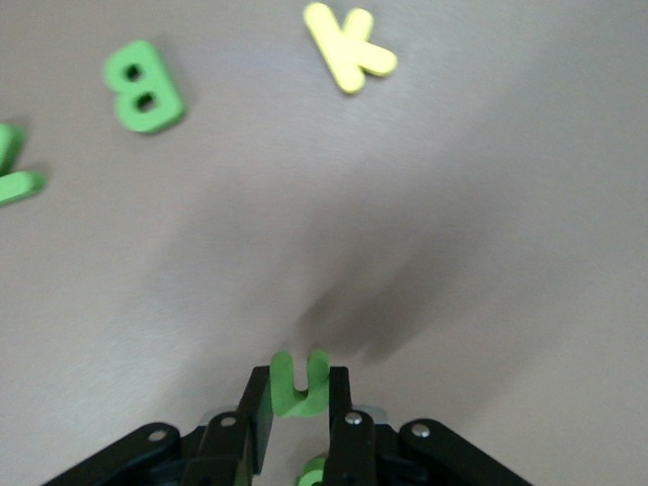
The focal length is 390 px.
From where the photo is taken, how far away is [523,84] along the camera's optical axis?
0.488 ft

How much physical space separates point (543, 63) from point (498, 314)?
0.101m

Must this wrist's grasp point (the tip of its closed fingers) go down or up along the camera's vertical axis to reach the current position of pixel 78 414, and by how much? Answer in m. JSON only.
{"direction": "down", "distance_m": 0.024}

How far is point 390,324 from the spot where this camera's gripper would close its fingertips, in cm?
4.7

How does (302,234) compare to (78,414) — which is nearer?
(302,234)

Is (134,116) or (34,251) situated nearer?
(134,116)

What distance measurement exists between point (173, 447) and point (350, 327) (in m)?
0.086

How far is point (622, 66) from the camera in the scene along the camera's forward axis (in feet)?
0.477

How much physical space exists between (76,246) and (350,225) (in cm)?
12.3

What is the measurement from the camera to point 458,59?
0.488 ft

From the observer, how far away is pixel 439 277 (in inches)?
6.53

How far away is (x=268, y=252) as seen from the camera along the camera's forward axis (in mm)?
168

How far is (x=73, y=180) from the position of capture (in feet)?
0.551

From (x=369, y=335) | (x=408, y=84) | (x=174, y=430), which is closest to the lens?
(x=174, y=430)

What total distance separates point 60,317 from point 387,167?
16.4 cm

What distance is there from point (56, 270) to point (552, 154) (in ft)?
0.716

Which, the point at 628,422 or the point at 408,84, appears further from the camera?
the point at 628,422

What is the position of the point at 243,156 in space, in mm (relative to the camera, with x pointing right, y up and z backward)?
(-34, 36, -161)

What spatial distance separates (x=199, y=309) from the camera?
0.176 m

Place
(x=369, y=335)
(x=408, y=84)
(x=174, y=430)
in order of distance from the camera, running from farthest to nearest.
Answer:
(x=369, y=335)
(x=408, y=84)
(x=174, y=430)

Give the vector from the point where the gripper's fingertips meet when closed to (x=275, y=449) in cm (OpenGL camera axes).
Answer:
(-1.3, -3.8, -2.3)

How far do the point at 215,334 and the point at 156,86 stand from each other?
0.107m

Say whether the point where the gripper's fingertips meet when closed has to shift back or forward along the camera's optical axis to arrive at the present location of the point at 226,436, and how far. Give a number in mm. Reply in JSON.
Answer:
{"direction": "back", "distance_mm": 55}

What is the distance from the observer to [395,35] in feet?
0.488

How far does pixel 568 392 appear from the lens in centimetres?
17.2

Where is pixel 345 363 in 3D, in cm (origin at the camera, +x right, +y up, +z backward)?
(0.9, -5.4, -17.6)

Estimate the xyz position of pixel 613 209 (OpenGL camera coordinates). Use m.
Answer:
(0.115, 0.014, -0.156)
